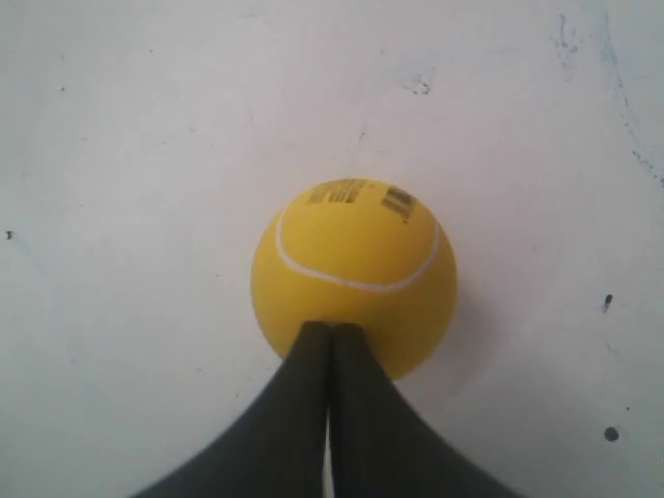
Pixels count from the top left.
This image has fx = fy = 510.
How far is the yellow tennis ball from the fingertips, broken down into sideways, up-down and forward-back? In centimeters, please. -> Your fingertips get to the yellow tennis ball if you move the hand 0.7cm right, 2.4cm up and 0.9cm forward.
